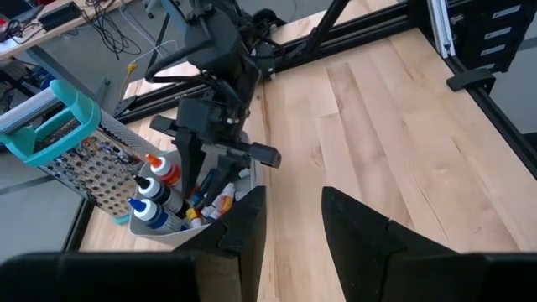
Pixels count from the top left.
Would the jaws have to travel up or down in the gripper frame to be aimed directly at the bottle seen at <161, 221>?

The gripper should go down.

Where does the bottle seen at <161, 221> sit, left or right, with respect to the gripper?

I'm going with left.

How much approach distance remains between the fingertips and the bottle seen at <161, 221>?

23.9 centimeters or so.

